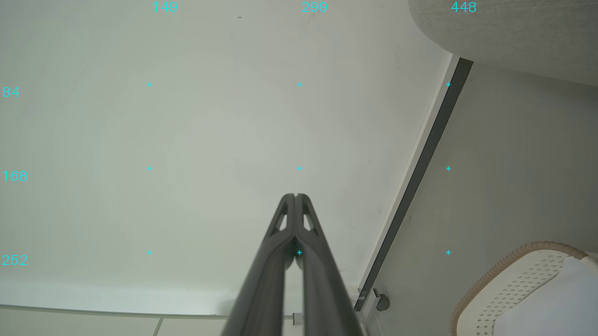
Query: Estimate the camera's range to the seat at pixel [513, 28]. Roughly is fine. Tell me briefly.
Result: Approximately 180 millimetres.
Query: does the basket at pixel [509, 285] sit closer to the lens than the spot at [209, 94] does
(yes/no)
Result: yes
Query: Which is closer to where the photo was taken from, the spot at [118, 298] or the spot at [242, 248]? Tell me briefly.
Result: The spot at [242, 248].
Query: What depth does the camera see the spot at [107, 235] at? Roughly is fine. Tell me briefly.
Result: Roughly 818 millimetres.
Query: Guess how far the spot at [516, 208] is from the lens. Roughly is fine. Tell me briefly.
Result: 450 millimetres from the camera.
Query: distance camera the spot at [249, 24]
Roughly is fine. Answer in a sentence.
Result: It's roughly 500 millimetres from the lens.
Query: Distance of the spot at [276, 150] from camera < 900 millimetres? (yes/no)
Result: yes
